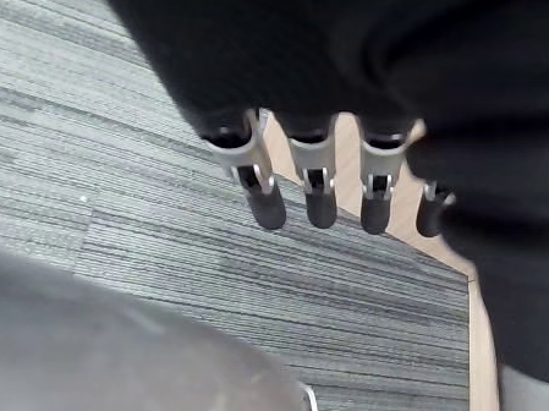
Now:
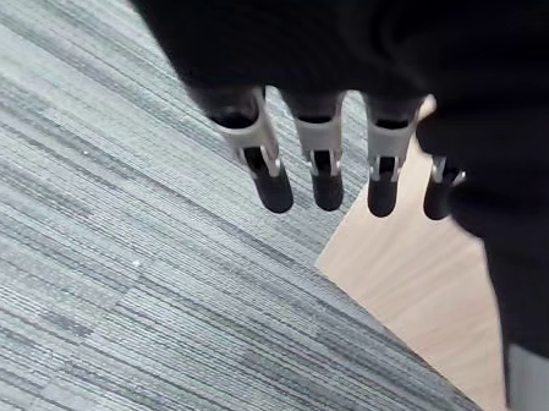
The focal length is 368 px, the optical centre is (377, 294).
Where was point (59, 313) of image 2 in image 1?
[35, 263]
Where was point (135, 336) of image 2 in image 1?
[114, 268]
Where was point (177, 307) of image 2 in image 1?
[141, 232]
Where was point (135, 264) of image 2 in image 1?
[83, 200]
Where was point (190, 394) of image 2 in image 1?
[186, 306]
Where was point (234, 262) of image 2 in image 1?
[176, 175]
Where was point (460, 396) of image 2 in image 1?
[423, 256]
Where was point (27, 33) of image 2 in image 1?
out of view
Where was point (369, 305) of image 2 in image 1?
hidden
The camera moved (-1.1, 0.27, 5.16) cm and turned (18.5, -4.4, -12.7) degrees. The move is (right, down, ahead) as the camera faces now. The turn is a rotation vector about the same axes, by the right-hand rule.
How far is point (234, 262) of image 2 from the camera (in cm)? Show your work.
Same point in image 1: (176, 175)
Lens distortion: small
Corrected for the turn = (176, 175) rotated by (-18.5, 4.4, 12.7) degrees = (238, 265)
Shift in x = 238 − 234 = 4 px, too small to triangulate
Estimated depth ≈ 51.5 cm
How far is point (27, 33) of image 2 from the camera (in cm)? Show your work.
Same point in image 1: out of view, so can't triangulate
Estimated depth ≈ 52.1 cm
